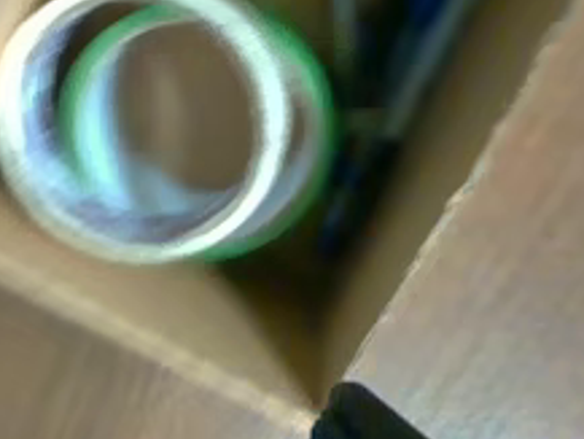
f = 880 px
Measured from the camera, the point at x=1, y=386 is 0.384 meters away.
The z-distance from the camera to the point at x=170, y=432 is 0.387 meters.
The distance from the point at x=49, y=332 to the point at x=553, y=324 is 0.201 meters.
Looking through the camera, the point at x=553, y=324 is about 0.361 meters away.
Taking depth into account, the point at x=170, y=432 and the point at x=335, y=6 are 0.195 meters apart.
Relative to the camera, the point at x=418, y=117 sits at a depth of 0.324 meters.
